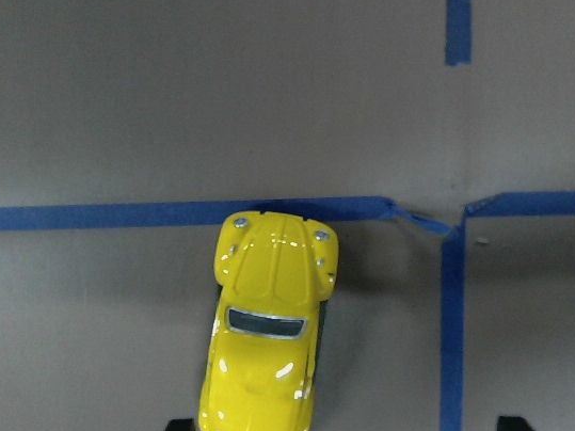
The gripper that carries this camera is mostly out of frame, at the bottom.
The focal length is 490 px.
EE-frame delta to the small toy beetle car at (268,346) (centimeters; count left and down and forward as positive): (2.8, -1.8, 2.5)
